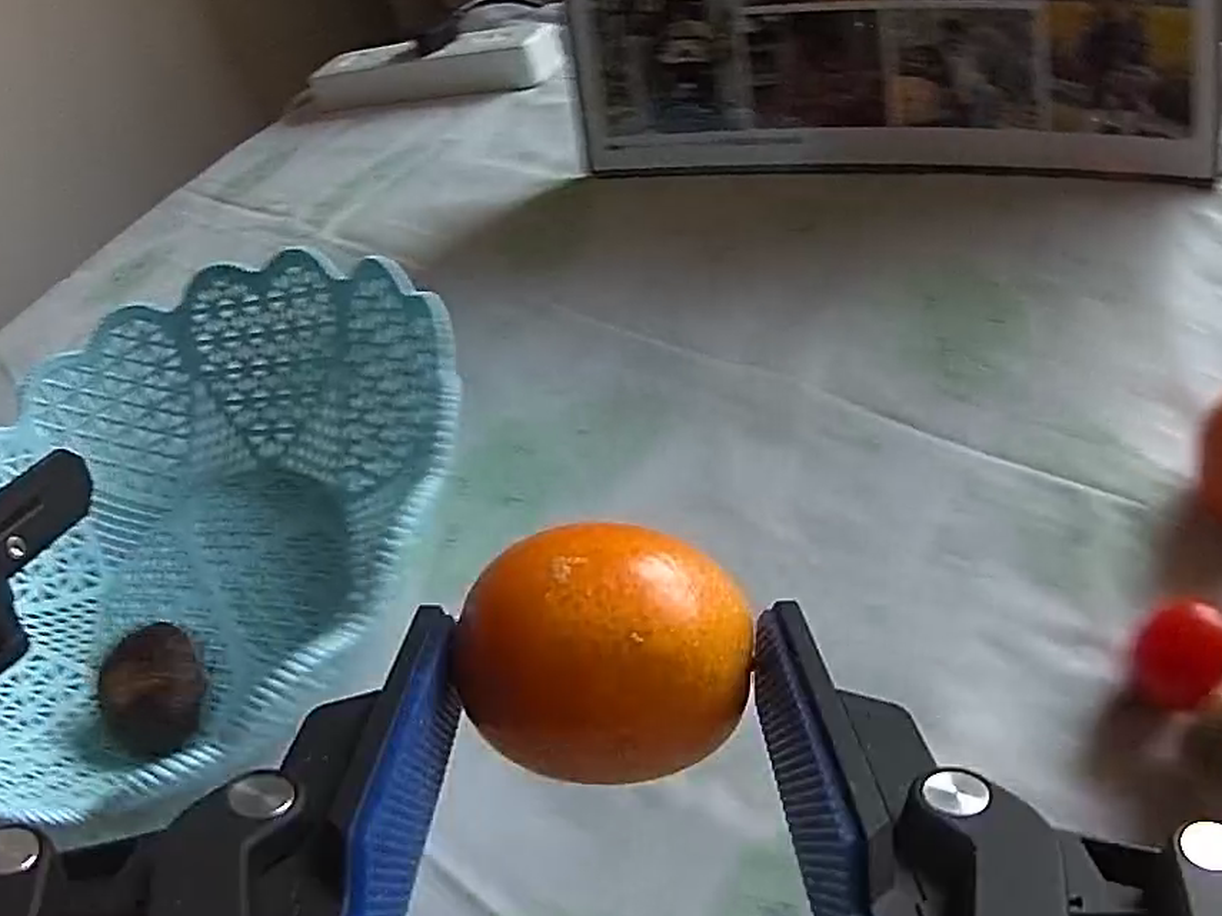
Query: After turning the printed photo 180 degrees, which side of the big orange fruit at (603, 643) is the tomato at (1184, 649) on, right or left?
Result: Left.
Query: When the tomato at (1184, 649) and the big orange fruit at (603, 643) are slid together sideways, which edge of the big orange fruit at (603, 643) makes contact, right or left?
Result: Right.
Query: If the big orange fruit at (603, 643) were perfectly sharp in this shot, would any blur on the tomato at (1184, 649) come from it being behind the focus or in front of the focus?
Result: Behind the focus.
